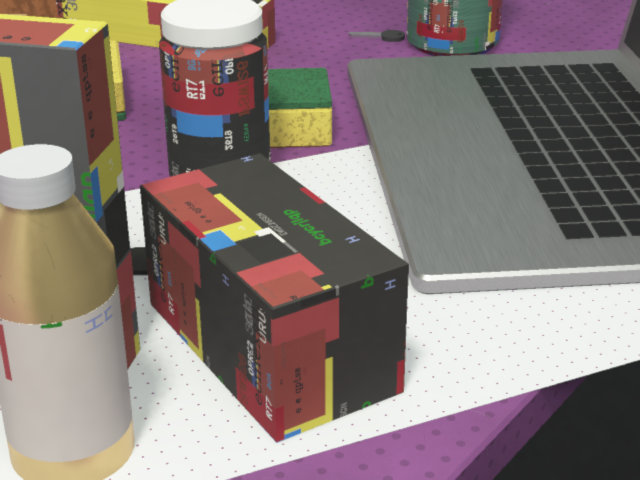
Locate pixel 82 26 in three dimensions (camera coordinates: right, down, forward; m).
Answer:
(-0.100, -0.090, 0.481)

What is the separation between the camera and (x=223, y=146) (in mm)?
693

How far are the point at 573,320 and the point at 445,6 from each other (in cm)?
38.2

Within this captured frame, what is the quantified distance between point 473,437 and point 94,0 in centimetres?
58.3

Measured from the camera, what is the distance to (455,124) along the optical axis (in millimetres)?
782

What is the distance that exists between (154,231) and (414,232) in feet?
0.52

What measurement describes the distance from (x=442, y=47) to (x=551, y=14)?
0.512 ft

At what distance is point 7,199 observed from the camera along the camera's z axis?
43.2 cm

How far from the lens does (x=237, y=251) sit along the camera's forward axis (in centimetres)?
51.3

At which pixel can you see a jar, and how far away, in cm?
(214, 83), 67.2 cm

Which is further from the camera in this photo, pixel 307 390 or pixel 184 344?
pixel 184 344

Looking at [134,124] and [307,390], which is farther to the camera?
[134,124]

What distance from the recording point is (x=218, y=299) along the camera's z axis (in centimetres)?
52.2

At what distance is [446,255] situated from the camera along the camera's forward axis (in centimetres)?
62.8

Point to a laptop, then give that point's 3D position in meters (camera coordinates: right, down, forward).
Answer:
[509, 164], at (0.120, -0.048, 0.727)

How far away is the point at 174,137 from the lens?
702mm

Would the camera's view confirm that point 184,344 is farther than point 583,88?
No

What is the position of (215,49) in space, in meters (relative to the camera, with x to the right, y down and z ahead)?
(-0.061, -0.111, 0.667)

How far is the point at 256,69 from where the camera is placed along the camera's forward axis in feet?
2.24
